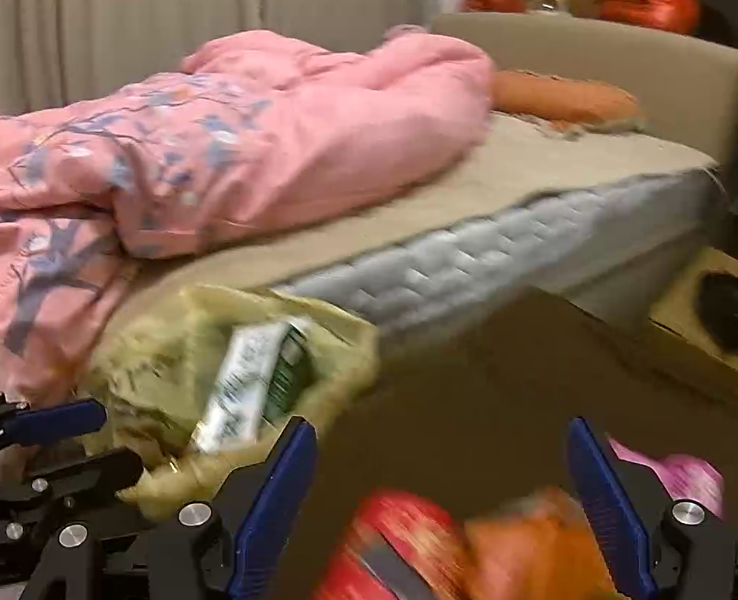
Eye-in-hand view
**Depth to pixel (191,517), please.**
Its depth is about 3.0 inches.

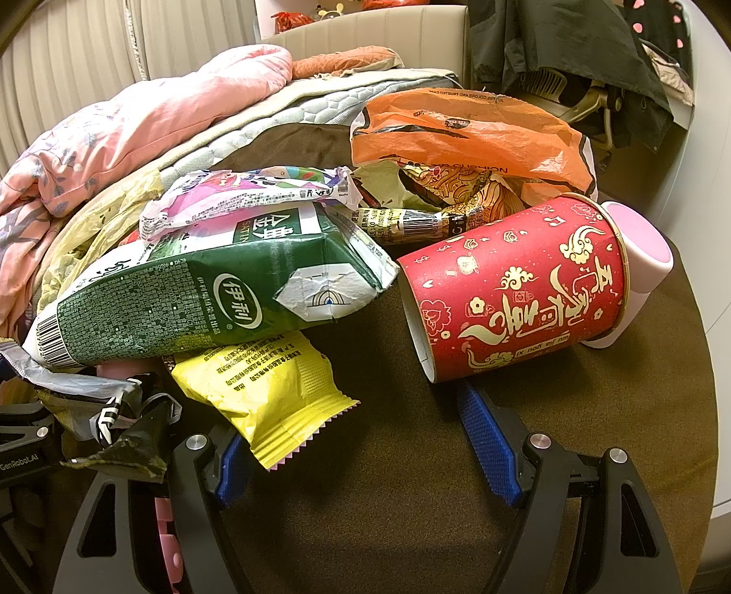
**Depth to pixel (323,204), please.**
Its depth is about 4.2 inches.

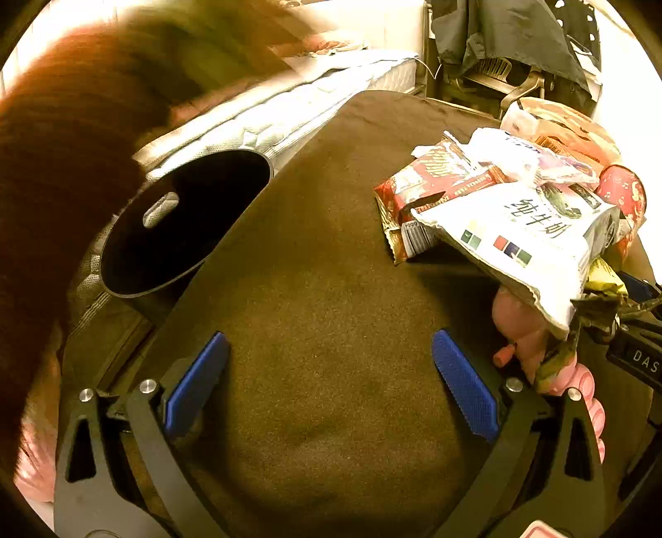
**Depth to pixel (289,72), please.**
Its depth is about 20.1 inches.

